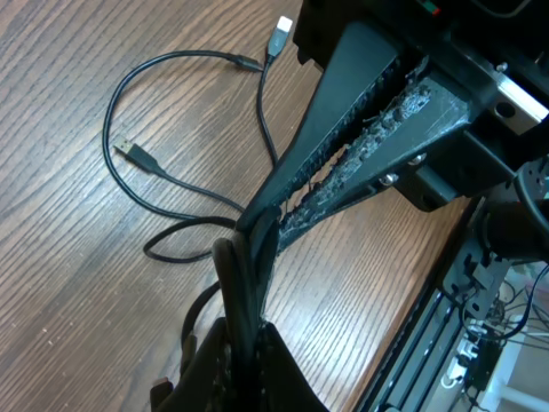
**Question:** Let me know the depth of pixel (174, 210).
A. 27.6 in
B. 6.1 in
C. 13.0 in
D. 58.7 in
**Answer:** C. 13.0 in

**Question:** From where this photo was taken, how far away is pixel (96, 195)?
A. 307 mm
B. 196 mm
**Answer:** A. 307 mm

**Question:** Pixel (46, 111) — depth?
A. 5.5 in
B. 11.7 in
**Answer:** B. 11.7 in

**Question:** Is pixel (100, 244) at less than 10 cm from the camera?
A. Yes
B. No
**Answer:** B. No

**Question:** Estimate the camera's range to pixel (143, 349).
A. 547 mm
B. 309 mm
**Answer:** B. 309 mm

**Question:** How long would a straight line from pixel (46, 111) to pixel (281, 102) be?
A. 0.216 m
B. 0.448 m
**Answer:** A. 0.216 m

